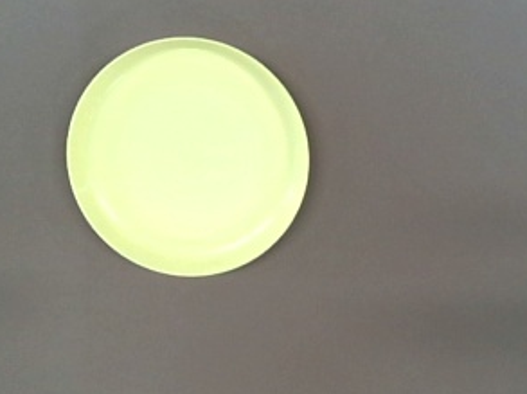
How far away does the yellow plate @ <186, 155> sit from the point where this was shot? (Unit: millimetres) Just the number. 543
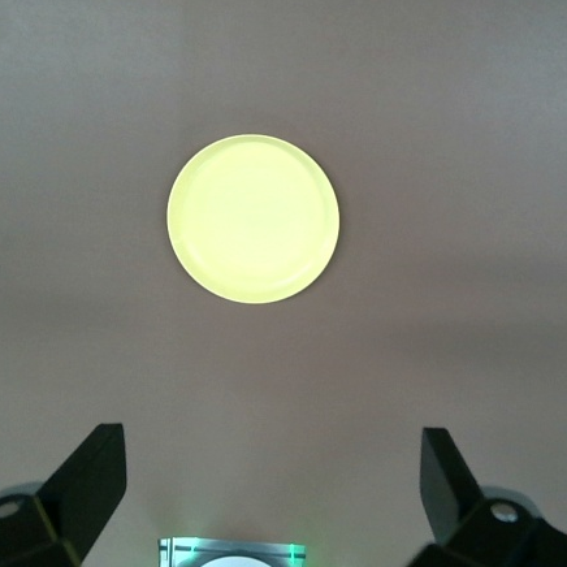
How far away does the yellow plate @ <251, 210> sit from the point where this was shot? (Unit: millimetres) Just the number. 553
